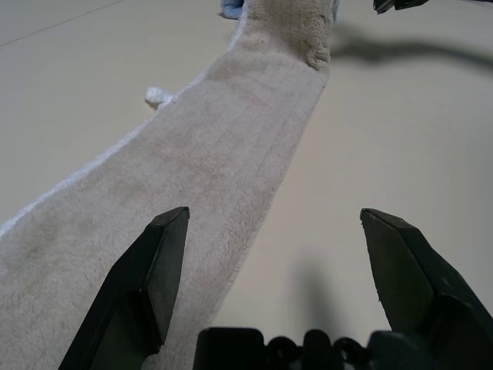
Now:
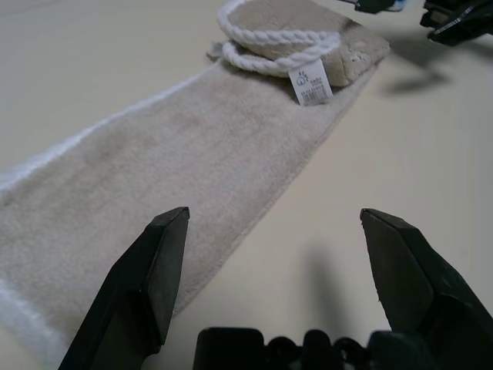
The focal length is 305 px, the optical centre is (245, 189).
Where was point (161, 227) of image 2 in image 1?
on the gripper
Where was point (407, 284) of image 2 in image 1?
on the gripper
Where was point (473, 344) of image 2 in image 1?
on the gripper
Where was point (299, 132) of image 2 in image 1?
[255, 178]
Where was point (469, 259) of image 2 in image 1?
hidden
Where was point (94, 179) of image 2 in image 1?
[24, 282]
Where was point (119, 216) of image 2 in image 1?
[57, 327]
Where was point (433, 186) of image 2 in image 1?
[402, 215]
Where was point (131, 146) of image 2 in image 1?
[67, 229]
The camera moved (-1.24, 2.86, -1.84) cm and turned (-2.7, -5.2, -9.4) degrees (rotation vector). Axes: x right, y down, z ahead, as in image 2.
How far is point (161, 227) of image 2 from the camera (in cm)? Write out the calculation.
In image 1: it moves with the camera, so can't triangulate
Depth ≈ 9.8 cm
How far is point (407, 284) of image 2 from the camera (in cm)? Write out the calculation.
In image 1: it moves with the camera, so can't triangulate
Depth ≈ 8.6 cm
